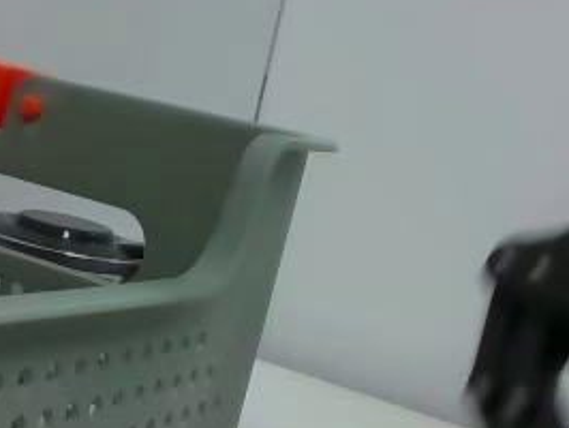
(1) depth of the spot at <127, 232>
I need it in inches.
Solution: 33.2 in
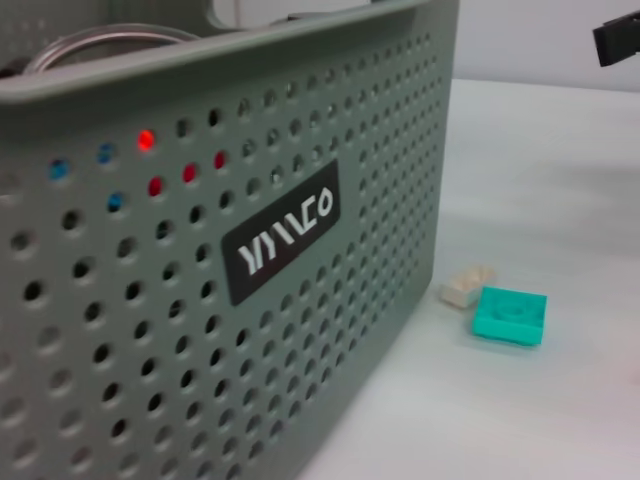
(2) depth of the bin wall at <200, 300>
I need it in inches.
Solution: 5.9 in
